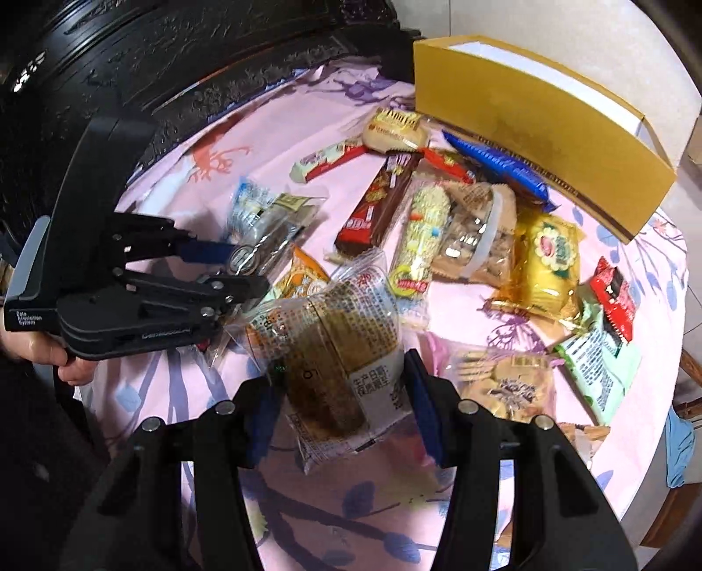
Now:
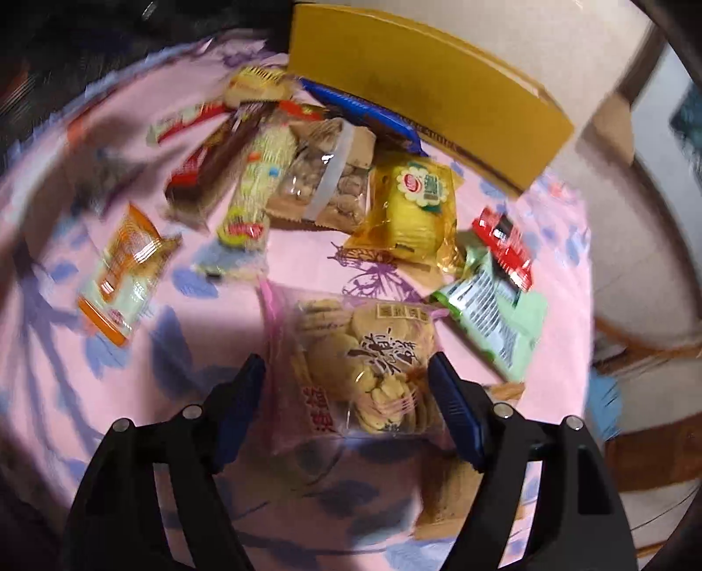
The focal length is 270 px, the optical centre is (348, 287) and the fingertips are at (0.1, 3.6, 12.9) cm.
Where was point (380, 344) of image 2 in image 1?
[512, 386]
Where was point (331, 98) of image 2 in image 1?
[470, 152]
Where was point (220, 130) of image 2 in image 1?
[378, 184]
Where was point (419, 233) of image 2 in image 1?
[551, 296]
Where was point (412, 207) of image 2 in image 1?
[546, 272]
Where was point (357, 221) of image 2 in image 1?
[501, 279]
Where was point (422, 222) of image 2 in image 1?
[554, 286]
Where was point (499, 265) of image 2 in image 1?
[608, 320]
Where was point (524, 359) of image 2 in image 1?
[615, 404]
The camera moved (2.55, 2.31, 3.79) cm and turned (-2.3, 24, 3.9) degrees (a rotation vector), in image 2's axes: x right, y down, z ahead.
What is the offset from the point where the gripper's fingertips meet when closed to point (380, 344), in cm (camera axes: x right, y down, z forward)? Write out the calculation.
Same point in image 1: (512, 386)
Lens distortion: too large to triangulate
Depth ≈ 11.5 cm
Right of the camera = (x - centre x) · depth / focal length = (380 - 348) · 11.5 / 270 = 1.4 cm
Down from the camera = (y - centre y) · depth / focal length = (344 - 287) · 11.5 / 270 = 2.4 cm
Offset = (right, down, depth) - fingertips = (1.4, 2.4, 11.5) - (0.1, 3.6, 12.9) = (1.3, -1.2, -1.4) cm
Would the fingertips close on that exact spot? maybe
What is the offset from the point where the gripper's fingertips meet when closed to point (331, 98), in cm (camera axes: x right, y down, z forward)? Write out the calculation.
Same point in image 1: (470, 152)
Lens distortion: too large to triangulate
Depth ≈ 17.7 cm
Right of the camera ≈ -1.3 cm
Down from the camera ≈ -15.0 cm
Offset = (right, down, depth) - fingertips = (-1.3, -15.0, 17.7) - (0.1, 3.6, 12.9) = (-1.4, -18.6, 4.8) cm
Would the fingertips close on that exact spot? no
